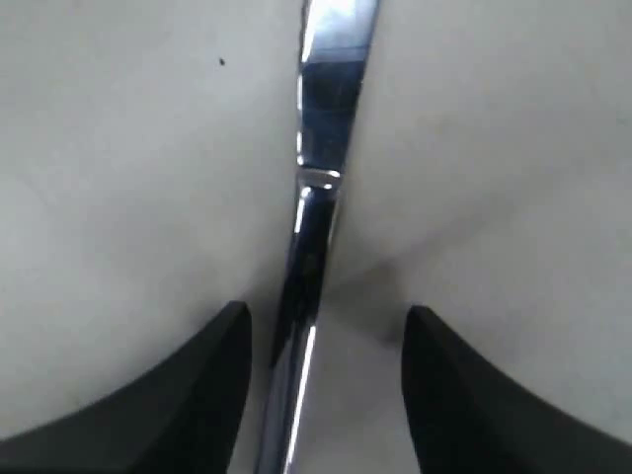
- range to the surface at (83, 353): 13.3 centimeters
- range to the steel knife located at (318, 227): 12.3 centimeters
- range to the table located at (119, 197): 12.3 centimeters
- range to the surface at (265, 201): 12.3 centimeters
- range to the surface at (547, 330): 12.9 centimeters
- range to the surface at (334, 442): 13.8 centimeters
